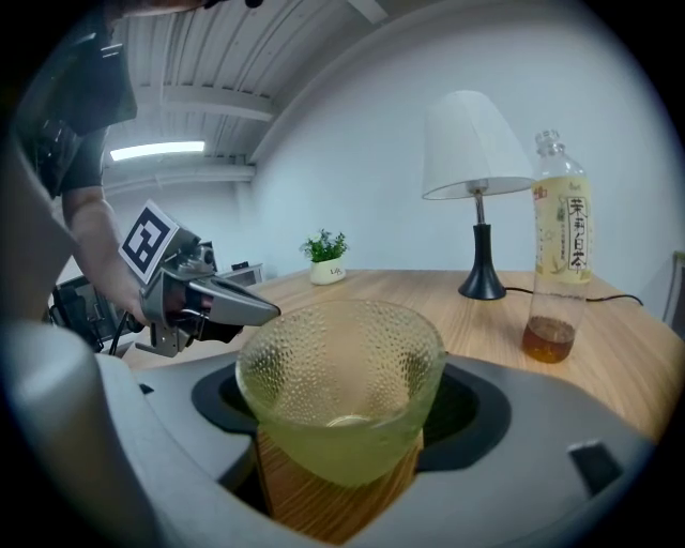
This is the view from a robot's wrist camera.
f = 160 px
Question: If you stretched a string from point 300,166 straight to point 326,272, how long would it be?
Answer: ~1.48 meters.

Question: Check: point 288,177 nearer than 1 meter to camera? Reply YES or NO.
Answer: NO.

Question: Report the depth value at point 326,272.
Answer: ~0.52 meters.

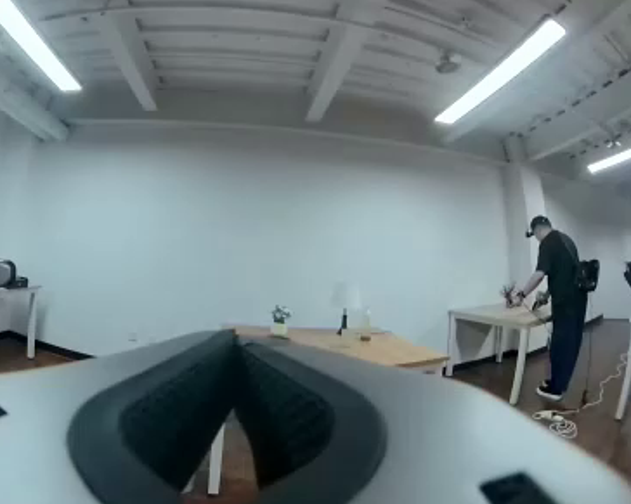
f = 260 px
Question: If you stretched a string from point 363,148 straight to point 446,347, how long would it be?
Answer: ~2.21 meters.

Question: Check: point 453,252 nearer than 1 meter to camera? Reply YES or NO.
Answer: NO.

Question: Report the depth value at point 363,148.
Answer: ~2.51 meters.

